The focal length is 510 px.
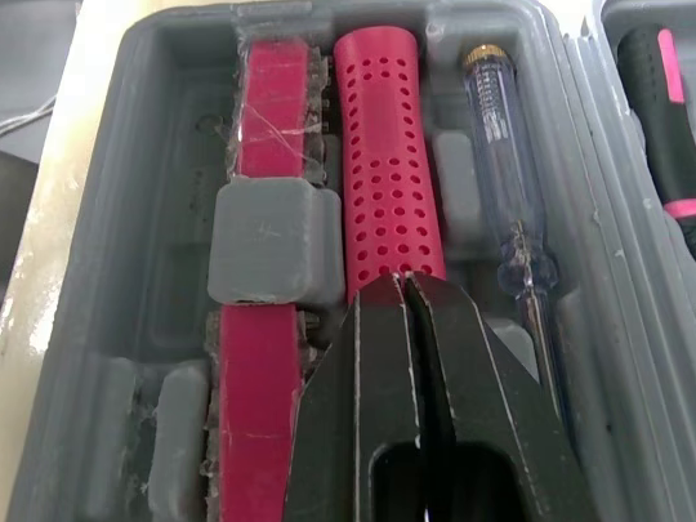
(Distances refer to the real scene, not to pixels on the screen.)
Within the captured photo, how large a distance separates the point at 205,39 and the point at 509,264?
0.101m

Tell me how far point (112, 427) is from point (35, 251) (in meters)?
0.058

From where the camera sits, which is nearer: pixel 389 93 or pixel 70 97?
pixel 389 93

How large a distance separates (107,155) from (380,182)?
64 mm

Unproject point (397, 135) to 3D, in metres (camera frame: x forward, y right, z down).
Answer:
(0.122, 0.012, -0.030)

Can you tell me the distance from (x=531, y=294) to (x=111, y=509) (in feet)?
0.306

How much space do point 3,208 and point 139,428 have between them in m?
0.192

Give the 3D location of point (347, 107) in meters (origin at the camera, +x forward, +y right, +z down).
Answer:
(0.128, 0.000, -0.039)

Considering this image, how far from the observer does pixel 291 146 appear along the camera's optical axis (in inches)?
4.75

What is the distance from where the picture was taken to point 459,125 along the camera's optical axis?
0.436ft

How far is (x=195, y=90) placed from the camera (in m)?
0.143

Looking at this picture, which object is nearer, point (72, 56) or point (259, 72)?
point (259, 72)

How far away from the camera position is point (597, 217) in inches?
4.20

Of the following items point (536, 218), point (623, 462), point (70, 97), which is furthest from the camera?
point (70, 97)

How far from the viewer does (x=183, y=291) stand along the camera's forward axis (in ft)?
0.394

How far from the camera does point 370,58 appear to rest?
0.130m

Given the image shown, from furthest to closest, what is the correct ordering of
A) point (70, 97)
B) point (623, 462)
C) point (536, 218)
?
1. point (70, 97)
2. point (536, 218)
3. point (623, 462)

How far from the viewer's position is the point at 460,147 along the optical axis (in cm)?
12.7

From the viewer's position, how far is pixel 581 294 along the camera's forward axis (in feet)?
0.335

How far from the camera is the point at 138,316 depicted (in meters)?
0.116

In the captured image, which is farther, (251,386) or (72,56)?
(72,56)

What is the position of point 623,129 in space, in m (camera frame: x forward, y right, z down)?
(0.115, 0.064, -0.031)

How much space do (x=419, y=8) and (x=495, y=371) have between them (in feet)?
0.349
